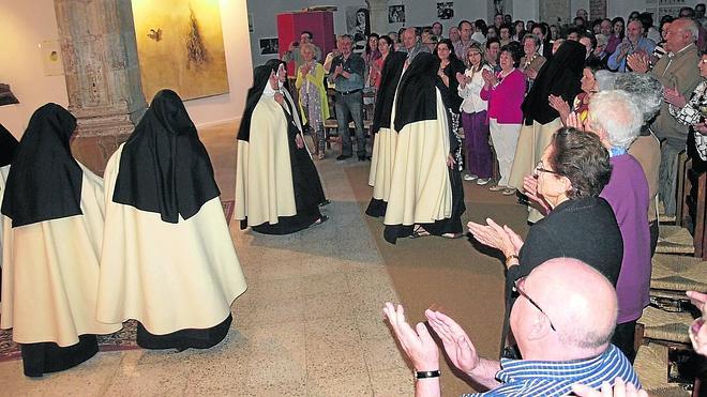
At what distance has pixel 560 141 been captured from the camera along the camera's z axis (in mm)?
2885

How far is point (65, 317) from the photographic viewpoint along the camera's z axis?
4.40m

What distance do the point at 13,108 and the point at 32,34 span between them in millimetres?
1227

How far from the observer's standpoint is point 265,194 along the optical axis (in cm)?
694

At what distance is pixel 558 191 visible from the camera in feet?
9.45

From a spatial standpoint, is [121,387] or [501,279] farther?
[501,279]

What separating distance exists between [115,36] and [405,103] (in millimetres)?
3631

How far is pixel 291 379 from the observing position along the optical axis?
13.9 ft

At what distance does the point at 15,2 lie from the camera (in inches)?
395

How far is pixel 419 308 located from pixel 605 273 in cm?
250

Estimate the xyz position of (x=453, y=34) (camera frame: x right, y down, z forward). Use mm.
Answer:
(1896, -3103, 12727)

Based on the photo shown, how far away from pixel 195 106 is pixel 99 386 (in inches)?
423

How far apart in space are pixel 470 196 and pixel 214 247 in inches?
165

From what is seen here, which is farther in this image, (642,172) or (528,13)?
(528,13)

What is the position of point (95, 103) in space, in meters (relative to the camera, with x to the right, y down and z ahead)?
(-2.98, -1.10, 7.77)

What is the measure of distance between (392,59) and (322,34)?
706 cm

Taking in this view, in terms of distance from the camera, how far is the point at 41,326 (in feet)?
14.5

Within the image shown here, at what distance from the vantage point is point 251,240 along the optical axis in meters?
7.06

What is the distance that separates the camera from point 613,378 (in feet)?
6.08

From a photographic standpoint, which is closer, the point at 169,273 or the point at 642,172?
the point at 642,172

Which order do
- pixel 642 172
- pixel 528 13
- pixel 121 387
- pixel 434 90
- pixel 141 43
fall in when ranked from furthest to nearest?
pixel 528 13 > pixel 141 43 > pixel 434 90 > pixel 121 387 > pixel 642 172

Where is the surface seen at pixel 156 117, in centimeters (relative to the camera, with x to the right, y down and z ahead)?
(-128, -53, 439)

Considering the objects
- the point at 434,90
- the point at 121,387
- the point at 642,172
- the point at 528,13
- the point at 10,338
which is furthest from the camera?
the point at 528,13
